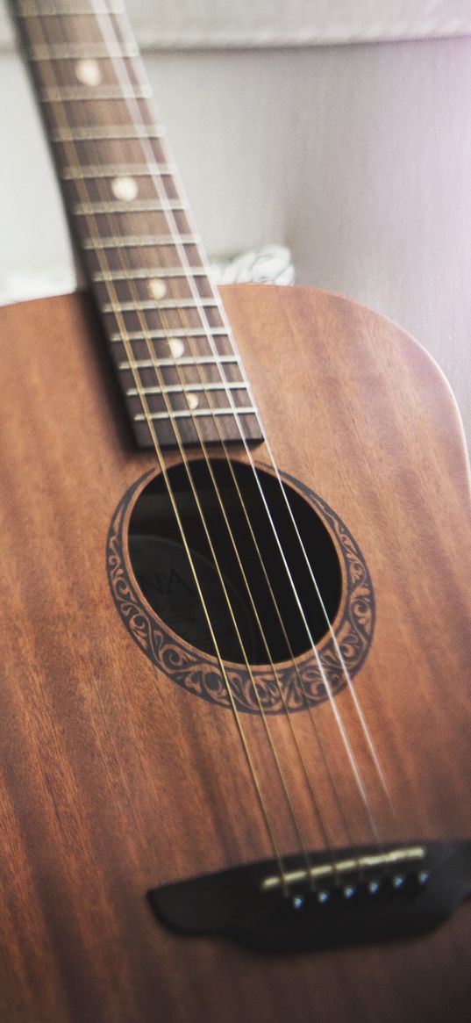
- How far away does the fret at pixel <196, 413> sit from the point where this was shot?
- 22.7 inches
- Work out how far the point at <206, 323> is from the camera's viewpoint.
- 23.8 inches
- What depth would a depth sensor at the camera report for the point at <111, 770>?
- 19.1 inches
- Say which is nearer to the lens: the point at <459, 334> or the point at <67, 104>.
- the point at <67, 104>
